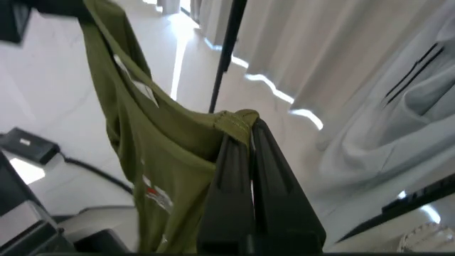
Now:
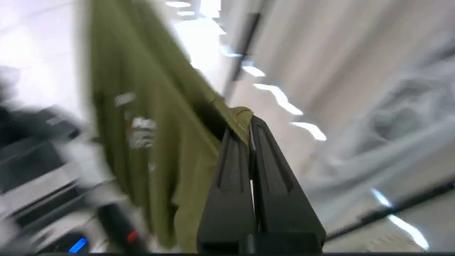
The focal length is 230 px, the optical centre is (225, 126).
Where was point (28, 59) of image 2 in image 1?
out of view
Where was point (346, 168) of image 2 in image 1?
[373, 159]
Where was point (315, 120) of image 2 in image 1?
[312, 106]
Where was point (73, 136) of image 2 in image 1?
[46, 158]
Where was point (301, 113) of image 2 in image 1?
[294, 100]
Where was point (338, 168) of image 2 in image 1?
[362, 160]
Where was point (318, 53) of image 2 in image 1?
[305, 35]
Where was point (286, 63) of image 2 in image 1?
[272, 50]
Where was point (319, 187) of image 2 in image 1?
[339, 183]
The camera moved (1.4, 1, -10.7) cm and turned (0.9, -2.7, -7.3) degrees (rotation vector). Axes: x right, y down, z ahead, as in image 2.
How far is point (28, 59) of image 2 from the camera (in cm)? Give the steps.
Same point in image 1: out of view, so can't triangulate
Estimated depth: about 129.6 cm
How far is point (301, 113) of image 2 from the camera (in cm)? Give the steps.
Same point in image 1: (294, 100)
Lens distortion: small
Corrected for the turn = (294, 100) rotated by (-0.9, 2.7, 7.3) degrees = (308, 113)
Parallax in x = 308 - 301 = 7 px, too small to triangulate
Estimated depth: about 160.5 cm
